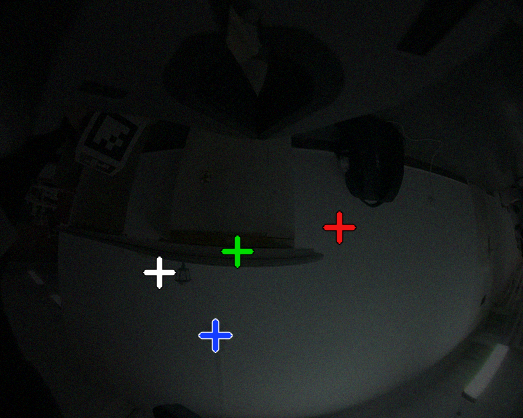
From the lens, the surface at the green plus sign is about 9 in away.
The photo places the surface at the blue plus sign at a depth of 27 in.
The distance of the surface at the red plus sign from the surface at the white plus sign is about 44 in.
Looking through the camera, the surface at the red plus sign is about 33 in away.
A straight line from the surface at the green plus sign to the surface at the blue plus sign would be 33 in long.
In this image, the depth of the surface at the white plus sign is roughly 30 in.
